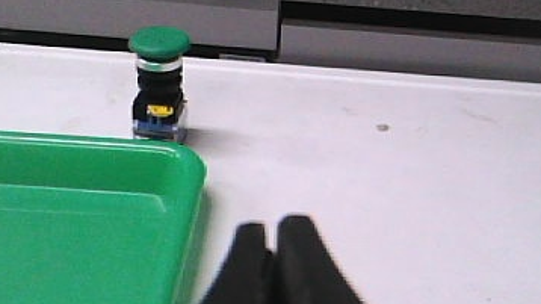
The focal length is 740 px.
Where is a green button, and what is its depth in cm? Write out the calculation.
Position in the image: (157, 41)
Opposite edges: (129, 43), (189, 43)
Apparent size = 189 - 129 = 60 px
True size ≈ 3.7 cm
Distance = focal length · true size / apparent size = 740 · 3.7 / 60 = 45.6 cm
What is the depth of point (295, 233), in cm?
10.7
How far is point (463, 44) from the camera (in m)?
0.59
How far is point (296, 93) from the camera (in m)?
0.57
